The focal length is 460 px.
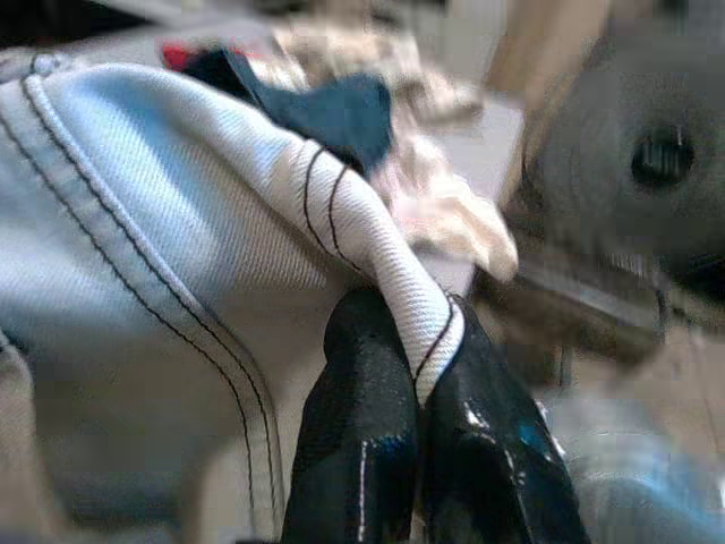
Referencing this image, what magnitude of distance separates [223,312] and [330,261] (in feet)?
0.086

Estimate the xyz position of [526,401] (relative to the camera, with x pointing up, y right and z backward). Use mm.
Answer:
(-16, 22, -61)

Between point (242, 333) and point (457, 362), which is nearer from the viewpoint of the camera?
point (457, 362)

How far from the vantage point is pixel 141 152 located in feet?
0.265

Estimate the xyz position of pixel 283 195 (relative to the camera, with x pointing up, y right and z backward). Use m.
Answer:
(0.014, -0.013, -0.077)

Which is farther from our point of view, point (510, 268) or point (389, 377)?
point (510, 268)

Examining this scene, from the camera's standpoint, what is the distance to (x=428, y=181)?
558mm

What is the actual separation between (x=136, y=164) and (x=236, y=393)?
2.10 inches

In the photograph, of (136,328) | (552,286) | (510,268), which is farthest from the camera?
(552,286)

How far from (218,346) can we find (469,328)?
0.186 ft

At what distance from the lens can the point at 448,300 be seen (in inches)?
2.73

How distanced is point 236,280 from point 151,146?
28 millimetres

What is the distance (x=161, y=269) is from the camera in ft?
0.277

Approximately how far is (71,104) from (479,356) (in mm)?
78

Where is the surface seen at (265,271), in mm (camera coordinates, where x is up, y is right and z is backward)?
(1, -19, -87)

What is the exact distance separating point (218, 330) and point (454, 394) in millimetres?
55

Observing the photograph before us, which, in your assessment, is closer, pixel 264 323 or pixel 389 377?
pixel 389 377

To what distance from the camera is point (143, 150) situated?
81 millimetres

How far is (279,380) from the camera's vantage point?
10.2cm

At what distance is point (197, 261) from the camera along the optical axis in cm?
8.6

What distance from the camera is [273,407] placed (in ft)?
0.344

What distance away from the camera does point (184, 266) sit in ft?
0.280

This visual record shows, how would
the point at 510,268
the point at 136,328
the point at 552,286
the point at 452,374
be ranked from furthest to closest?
the point at 552,286
the point at 510,268
the point at 136,328
the point at 452,374
